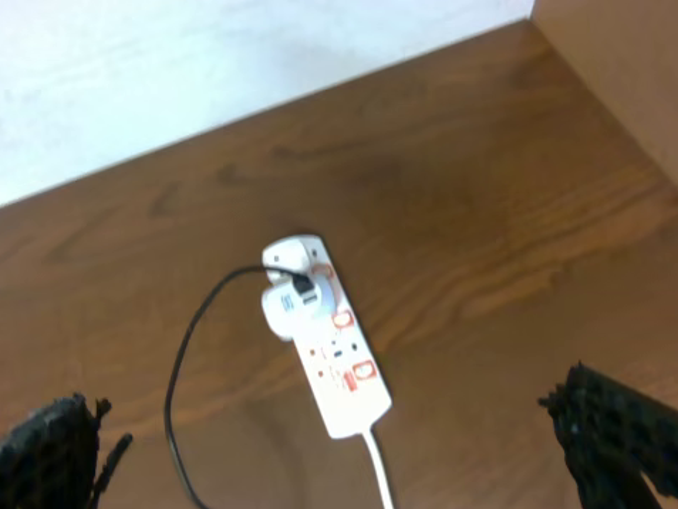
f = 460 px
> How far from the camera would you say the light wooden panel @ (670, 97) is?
20.0 inches
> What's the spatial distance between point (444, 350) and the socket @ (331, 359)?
4.6 inches
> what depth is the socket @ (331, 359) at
17.8 inches
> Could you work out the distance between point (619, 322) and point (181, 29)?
21.4 inches
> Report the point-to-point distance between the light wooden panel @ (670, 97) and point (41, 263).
29.0 inches
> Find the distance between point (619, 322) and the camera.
19.0 inches
